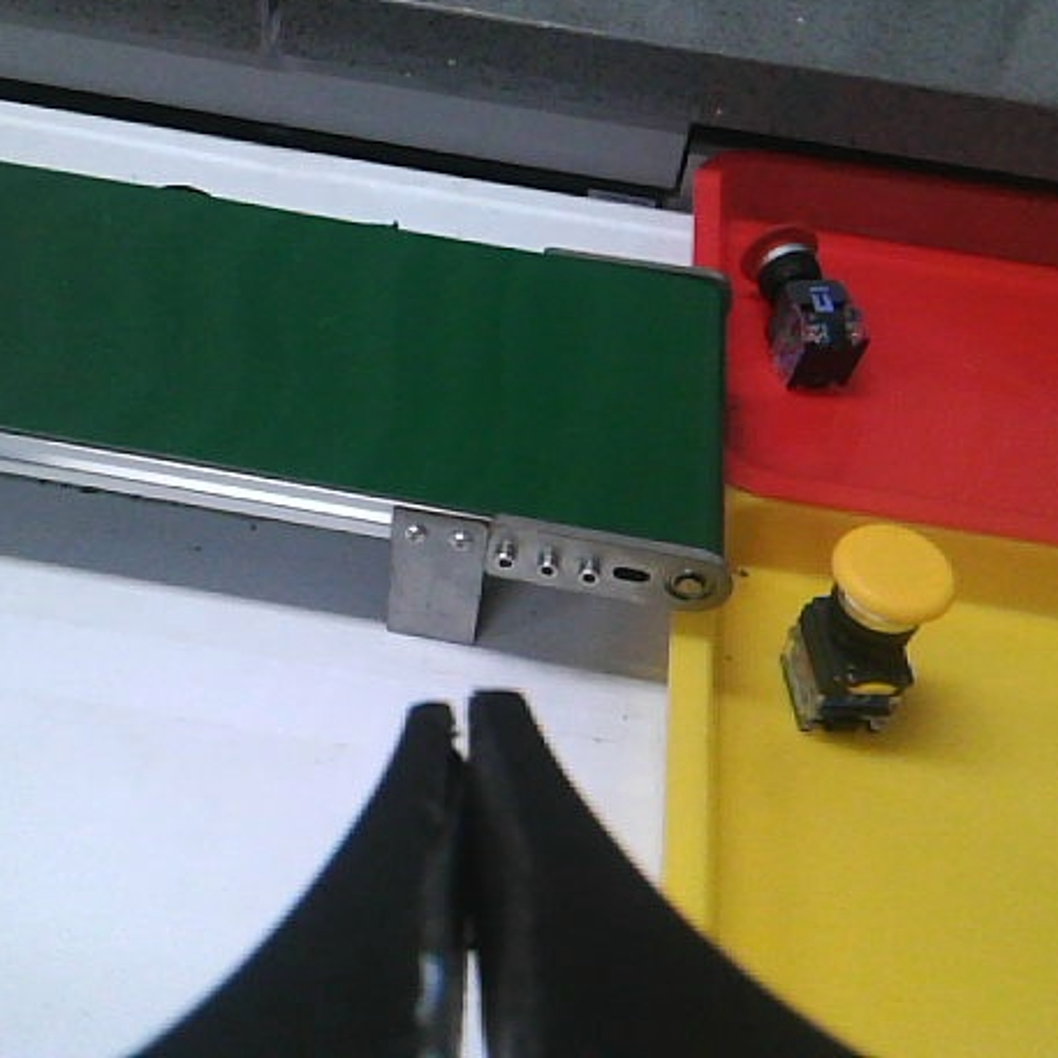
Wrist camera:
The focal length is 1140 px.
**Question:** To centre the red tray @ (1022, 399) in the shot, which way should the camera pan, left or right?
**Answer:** right

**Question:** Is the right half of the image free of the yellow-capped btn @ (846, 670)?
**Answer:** no

